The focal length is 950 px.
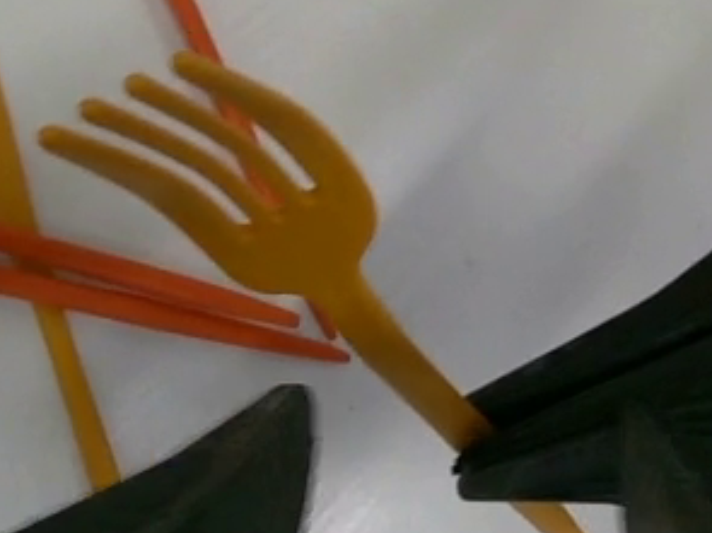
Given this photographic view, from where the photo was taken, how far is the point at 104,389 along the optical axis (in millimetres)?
277

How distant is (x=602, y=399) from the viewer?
152 mm

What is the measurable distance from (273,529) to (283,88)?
0.213 m

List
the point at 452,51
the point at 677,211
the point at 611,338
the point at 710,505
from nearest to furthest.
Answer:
the point at 710,505, the point at 611,338, the point at 452,51, the point at 677,211

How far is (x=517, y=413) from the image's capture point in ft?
0.531

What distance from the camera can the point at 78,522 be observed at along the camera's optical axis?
0.095m

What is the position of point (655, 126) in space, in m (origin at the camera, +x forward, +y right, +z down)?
(0.423, 0.137, -0.064)

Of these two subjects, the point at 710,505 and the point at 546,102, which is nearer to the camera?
the point at 710,505

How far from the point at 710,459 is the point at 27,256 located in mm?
207

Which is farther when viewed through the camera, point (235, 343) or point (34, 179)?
point (235, 343)

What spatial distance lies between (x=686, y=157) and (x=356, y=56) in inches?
7.13

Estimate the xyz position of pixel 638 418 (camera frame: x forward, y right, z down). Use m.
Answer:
(0.125, 0.039, 0.021)

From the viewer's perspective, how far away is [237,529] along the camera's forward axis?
114mm

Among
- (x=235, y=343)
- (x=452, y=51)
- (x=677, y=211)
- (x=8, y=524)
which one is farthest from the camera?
(x=677, y=211)

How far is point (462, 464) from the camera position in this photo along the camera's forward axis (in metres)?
0.164

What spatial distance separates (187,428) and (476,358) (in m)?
0.113

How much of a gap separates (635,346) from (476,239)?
206 mm

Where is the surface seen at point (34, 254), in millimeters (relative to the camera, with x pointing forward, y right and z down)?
(267, -84, -3)

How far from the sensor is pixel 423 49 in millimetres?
356

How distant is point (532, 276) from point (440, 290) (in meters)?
0.046

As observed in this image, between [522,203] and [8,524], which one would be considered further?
[522,203]

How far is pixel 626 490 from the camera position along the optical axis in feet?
0.441

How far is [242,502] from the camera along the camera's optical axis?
0.383 ft
